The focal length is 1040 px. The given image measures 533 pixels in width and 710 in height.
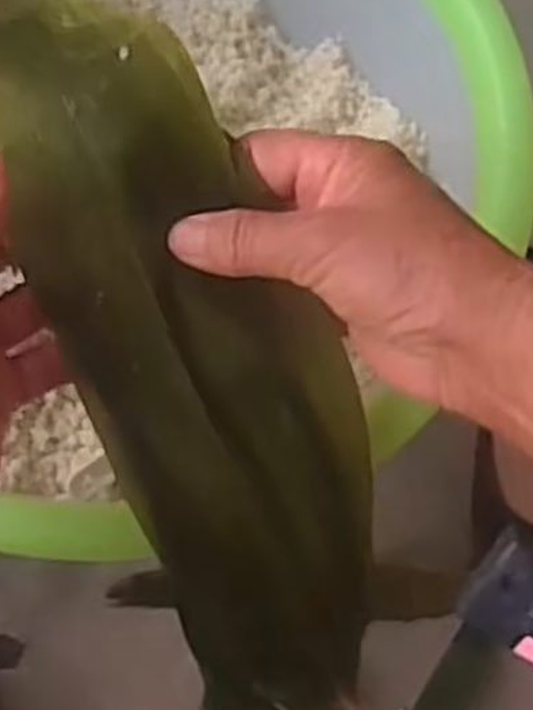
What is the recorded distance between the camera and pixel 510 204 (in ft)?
1.547

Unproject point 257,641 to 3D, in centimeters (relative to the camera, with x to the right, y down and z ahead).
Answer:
(-0.4, 11.6, 41.4)

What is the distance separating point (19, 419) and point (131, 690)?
0.363m

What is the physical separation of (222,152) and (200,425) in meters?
0.100

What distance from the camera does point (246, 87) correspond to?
1.896 ft

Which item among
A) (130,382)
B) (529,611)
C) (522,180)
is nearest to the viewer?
(529,611)

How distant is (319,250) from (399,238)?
26 mm

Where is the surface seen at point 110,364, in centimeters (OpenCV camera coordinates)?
(-5.7, 0.4, 37.6)

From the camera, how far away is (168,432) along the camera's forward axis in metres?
0.387

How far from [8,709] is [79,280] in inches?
19.47

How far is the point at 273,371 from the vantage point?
15.46 inches

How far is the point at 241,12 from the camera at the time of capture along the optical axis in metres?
0.598

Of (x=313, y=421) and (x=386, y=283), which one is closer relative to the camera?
(x=386, y=283)

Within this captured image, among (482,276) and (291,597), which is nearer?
(482,276)

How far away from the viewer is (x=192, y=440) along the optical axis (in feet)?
1.281

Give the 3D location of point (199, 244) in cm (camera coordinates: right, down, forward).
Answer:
(-2.3, -3.8, 36.1)

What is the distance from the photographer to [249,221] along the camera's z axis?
13.92 inches

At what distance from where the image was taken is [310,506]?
41.1cm

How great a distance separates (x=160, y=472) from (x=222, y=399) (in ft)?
0.121

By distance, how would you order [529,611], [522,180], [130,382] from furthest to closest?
[522,180] > [130,382] > [529,611]

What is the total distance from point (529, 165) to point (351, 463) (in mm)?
165

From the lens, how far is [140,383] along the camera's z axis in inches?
14.95

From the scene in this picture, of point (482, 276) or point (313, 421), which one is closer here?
point (482, 276)
